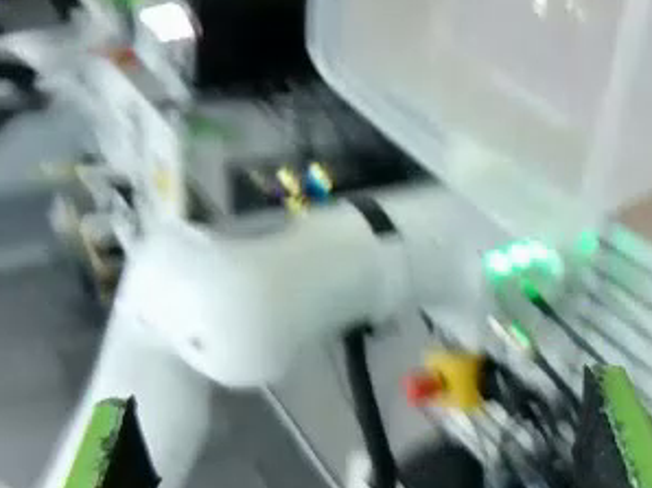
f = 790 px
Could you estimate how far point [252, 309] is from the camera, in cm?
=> 63cm
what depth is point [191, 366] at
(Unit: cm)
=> 67cm
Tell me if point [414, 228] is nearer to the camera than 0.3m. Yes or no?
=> No
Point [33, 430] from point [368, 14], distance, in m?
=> 3.62m
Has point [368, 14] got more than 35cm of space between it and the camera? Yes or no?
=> Yes
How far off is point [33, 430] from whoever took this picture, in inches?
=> 150in
